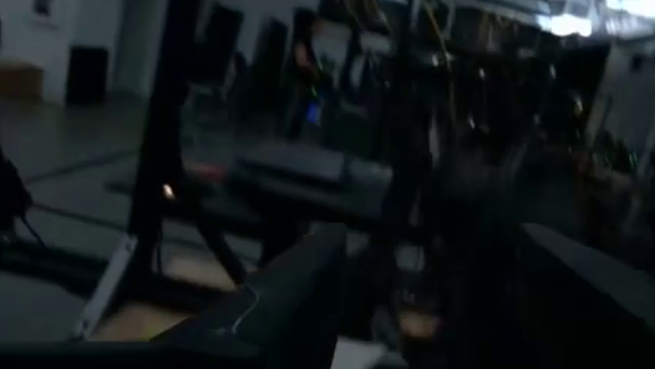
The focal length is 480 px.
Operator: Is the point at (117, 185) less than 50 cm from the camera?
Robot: no
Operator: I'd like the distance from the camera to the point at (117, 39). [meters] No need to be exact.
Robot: about 5.96 m
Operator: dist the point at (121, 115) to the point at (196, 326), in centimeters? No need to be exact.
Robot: about 626 cm
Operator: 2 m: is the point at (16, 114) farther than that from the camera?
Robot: yes
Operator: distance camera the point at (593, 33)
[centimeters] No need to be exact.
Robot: about 482 cm
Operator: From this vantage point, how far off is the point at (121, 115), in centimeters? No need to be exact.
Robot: about 582 cm
